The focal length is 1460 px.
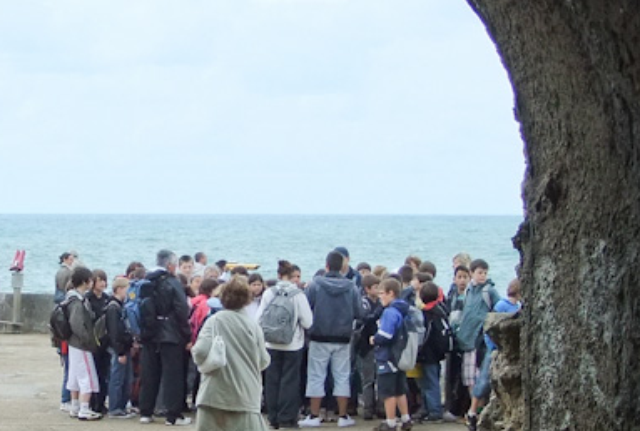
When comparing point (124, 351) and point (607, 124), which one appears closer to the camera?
point (607, 124)

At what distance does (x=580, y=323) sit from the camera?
8.16 m

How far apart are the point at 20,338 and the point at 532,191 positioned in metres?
18.2

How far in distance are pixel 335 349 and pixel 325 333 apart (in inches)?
12.2

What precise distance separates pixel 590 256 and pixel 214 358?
3811mm

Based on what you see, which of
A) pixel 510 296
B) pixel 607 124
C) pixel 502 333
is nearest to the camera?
pixel 607 124

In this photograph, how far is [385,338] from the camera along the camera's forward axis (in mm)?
14653

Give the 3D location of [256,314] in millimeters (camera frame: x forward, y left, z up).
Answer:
(15418, 672, -1054)

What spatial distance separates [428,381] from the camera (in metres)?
15.8

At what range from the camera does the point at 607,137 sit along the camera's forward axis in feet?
25.0

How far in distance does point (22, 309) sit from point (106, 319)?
474 inches

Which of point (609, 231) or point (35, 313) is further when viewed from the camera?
point (35, 313)

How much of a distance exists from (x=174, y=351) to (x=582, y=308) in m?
7.92

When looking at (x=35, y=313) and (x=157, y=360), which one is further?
(x=35, y=313)

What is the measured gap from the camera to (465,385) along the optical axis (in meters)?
15.8

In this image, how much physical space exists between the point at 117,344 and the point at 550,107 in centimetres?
808

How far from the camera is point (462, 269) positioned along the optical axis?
1670 centimetres

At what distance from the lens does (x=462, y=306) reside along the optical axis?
52.6 ft

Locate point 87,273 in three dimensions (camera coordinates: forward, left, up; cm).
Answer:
(1550, 249, -62)

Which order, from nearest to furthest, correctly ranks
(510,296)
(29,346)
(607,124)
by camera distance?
(607,124) → (510,296) → (29,346)

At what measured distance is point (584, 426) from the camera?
8036 millimetres

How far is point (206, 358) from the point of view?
36.1 ft

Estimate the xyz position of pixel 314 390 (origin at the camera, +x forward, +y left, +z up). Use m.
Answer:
(15.53, 0.05, -1.86)
